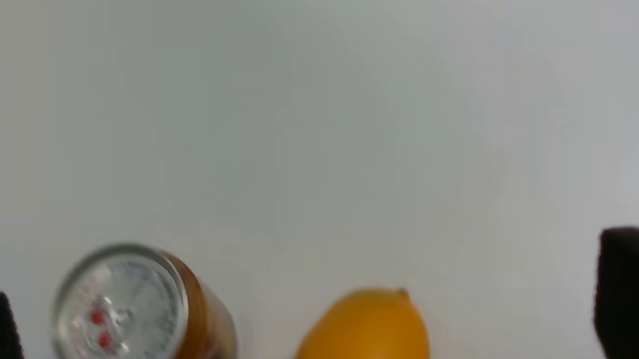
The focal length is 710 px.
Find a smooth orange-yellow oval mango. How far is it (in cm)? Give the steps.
Location: (370, 342)
Edges: (306, 337), (427, 337)
Size in pixels = 427 − 306 = 121 px
Physical size ≈ 5.3 cm
Depth = focal length × physical size ÷ size in pixels = 710 × 5.3 ÷ 121 = 31.1 cm
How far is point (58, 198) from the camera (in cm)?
38.7
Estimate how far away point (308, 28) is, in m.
0.424
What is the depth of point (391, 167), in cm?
37.9
